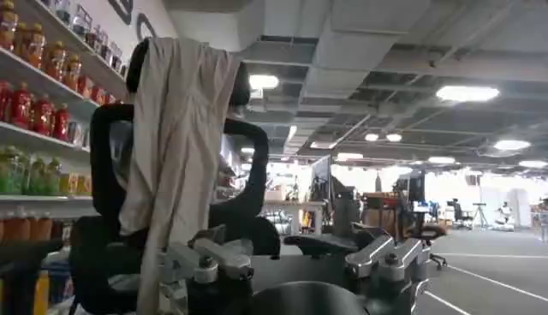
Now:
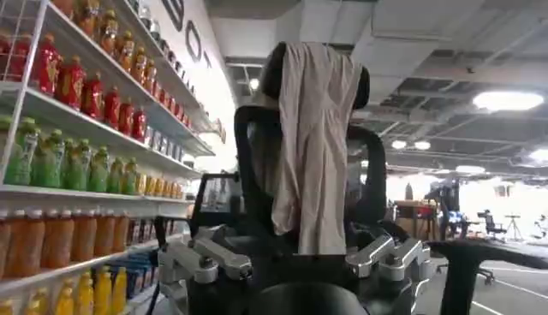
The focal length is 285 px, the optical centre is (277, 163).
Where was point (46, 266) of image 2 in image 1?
out of view
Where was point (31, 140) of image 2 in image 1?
out of view
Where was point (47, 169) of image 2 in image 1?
out of view
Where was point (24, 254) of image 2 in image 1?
out of view
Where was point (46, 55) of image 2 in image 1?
out of view
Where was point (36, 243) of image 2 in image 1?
out of view
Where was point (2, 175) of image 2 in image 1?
out of view
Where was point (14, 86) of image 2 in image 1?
out of view
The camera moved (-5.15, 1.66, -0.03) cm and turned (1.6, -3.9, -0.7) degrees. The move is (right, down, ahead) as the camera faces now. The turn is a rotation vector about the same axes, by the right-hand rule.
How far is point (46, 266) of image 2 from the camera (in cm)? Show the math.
In image 1: out of view, so can't triangulate
Estimated depth ≈ 87.6 cm
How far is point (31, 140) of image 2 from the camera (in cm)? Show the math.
In image 1: out of view, so can't triangulate
Estimated depth ≈ 77.3 cm
